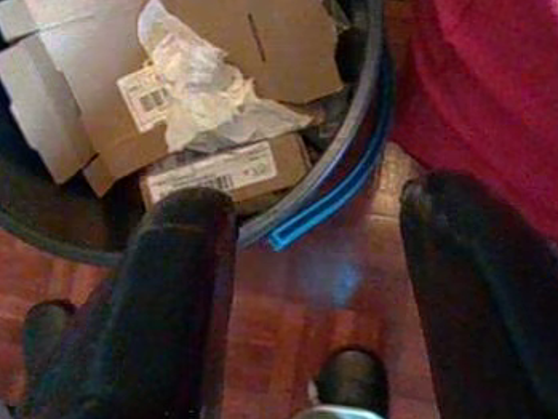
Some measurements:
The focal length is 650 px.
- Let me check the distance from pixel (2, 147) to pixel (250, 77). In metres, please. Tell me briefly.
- Somewhere around 0.185 meters.
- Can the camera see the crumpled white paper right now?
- Yes.
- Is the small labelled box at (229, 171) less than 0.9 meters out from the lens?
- Yes.
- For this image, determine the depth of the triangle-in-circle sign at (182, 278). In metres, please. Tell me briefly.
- This image doesn't seem to have a triangle-in-circle sign in it.
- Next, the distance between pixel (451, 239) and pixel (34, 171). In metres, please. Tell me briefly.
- My estimate is 0.438 meters.
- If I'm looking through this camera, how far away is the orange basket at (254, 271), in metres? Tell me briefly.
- I'd need a view that shows the orange basket, and this one doesn't.
